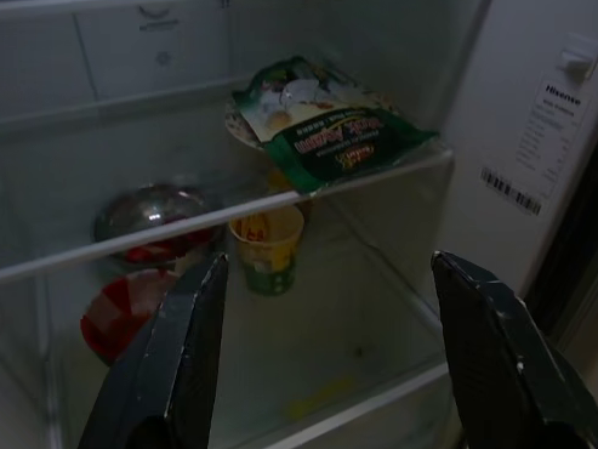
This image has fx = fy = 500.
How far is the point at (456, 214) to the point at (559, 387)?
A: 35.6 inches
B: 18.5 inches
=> B
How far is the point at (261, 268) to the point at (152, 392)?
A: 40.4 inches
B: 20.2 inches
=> B
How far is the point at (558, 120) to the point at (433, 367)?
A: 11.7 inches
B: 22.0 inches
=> A
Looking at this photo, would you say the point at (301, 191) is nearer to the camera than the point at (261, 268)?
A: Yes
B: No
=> A
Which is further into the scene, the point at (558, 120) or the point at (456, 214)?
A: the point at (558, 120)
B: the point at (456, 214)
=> B
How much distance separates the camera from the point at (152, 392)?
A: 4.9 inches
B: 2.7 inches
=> B
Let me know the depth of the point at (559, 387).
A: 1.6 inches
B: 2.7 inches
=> B
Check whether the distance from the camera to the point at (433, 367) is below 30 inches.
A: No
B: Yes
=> B
